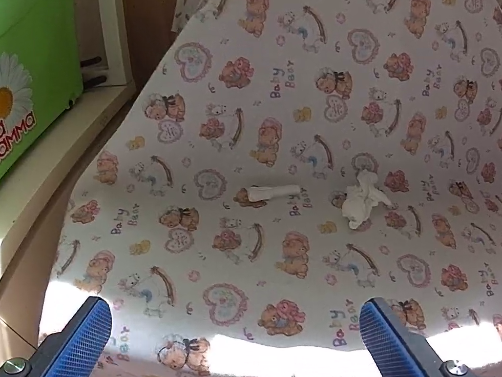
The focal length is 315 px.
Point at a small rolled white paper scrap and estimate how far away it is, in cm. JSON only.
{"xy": [269, 192], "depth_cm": 30.6}
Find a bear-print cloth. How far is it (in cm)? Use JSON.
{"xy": [288, 113], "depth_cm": 30.1}
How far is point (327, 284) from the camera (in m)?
0.239
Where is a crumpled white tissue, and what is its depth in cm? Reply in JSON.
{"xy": [363, 200], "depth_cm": 29.1}
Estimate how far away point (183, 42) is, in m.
0.247
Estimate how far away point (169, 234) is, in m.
0.277
